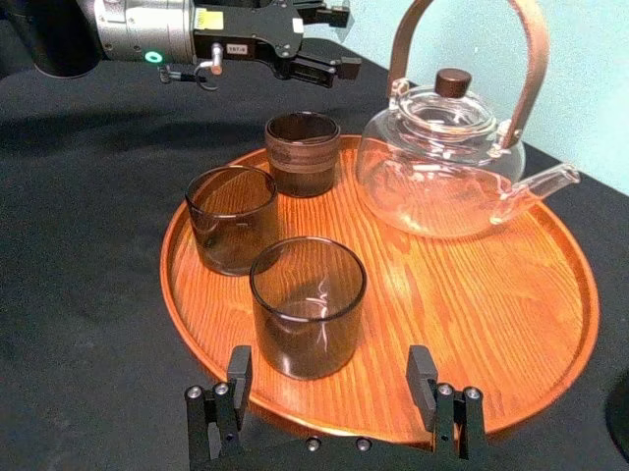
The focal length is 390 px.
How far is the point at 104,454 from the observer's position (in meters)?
0.202

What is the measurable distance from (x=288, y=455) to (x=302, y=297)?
160 mm

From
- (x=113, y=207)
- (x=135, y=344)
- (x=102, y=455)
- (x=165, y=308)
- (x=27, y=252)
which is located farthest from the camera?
(x=113, y=207)

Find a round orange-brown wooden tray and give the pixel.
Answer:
[473, 325]

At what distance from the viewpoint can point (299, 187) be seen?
1.205 ft

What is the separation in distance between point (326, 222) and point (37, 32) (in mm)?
279

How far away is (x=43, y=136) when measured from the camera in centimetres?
47.5

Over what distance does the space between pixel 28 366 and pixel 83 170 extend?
0.246 metres

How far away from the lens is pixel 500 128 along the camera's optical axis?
0.917 ft

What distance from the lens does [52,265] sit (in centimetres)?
30.7

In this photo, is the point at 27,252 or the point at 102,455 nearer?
the point at 102,455

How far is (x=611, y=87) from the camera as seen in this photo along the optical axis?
15.52 inches

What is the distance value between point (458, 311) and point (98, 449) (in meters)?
0.237

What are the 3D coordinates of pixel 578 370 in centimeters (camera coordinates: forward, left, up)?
(22.2, -15.2, -7.5)

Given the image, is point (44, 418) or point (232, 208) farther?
point (232, 208)

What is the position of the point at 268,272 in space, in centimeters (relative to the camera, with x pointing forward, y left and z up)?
(24.4, 3.0, -1.9)

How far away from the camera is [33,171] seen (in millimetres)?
415

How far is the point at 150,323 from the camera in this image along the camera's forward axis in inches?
10.50
